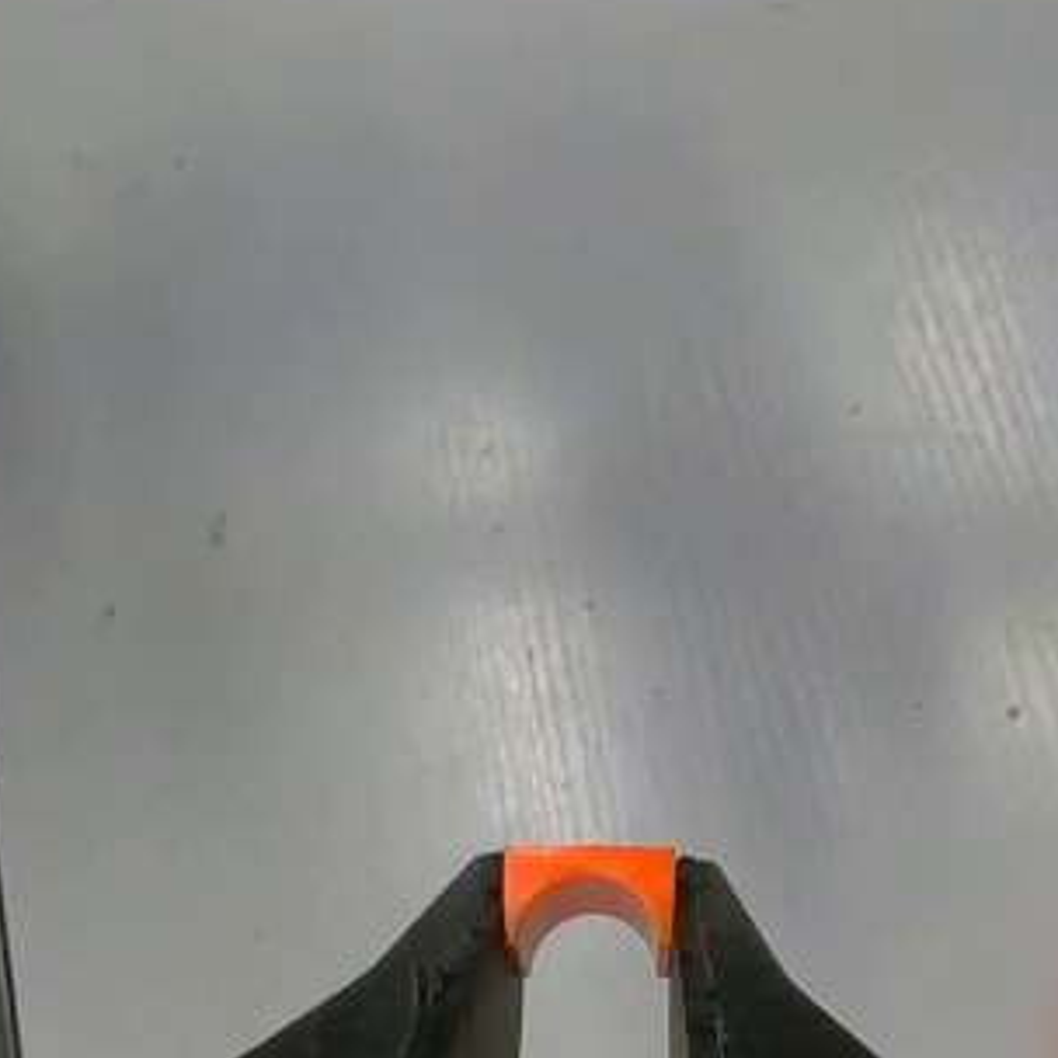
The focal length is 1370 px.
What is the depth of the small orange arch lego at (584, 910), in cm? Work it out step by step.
Physical span ≈ 1.6 cm
Endpoints: (506, 910), (673, 910)
Apparent span = 673 - 506 = 167 px
Distance = focal length · physical span / apparent span = 1370 · 1.6 / 167 = 13.1 cm
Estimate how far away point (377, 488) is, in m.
0.38
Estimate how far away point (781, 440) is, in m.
0.35
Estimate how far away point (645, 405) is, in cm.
36.3
